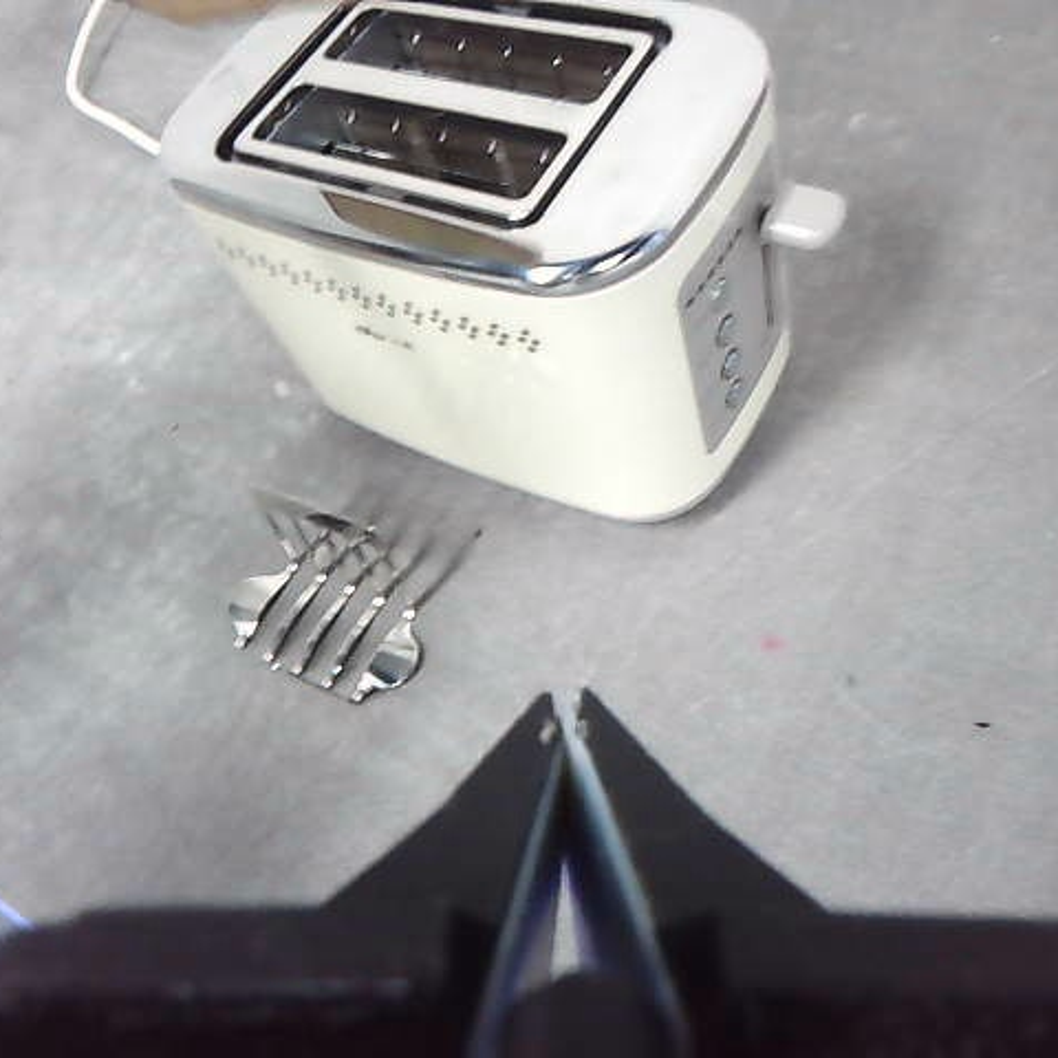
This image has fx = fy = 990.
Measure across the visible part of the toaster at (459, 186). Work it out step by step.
Real size: about 27.8 cm
Endpoints: (202, 82), (788, 320)
Apparent size = sqrt((788 - 202)^2 + (320 - 82)^2) = 632 px
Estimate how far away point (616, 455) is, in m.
0.419
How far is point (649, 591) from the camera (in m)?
0.467
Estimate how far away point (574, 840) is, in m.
0.112
